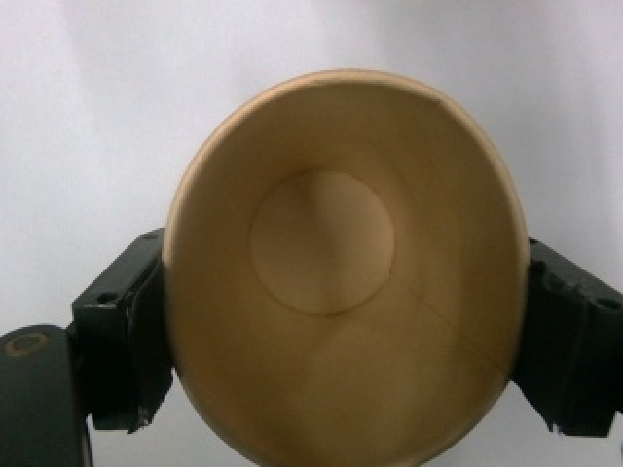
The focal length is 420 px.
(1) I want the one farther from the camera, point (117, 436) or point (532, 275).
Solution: point (117, 436)
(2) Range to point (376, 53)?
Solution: ~15.8 centimeters
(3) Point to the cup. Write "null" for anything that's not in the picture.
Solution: (345, 271)
